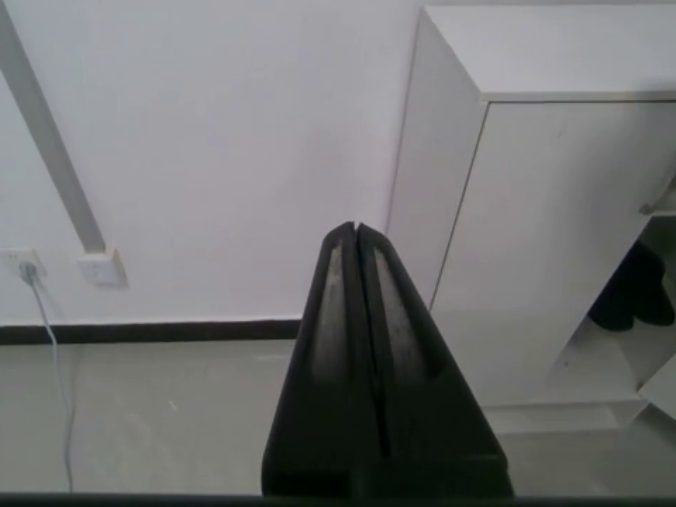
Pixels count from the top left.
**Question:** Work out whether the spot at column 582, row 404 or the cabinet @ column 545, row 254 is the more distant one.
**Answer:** The spot at column 582, row 404

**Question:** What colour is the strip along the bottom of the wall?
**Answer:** Black

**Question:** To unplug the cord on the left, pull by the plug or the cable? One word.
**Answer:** Plug

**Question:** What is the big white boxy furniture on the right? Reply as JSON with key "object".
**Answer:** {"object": "cabinet"}

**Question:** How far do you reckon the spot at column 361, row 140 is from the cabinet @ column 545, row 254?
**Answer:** 30.4 centimetres

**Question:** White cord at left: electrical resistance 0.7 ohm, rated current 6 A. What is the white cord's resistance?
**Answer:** 0.7 ohm

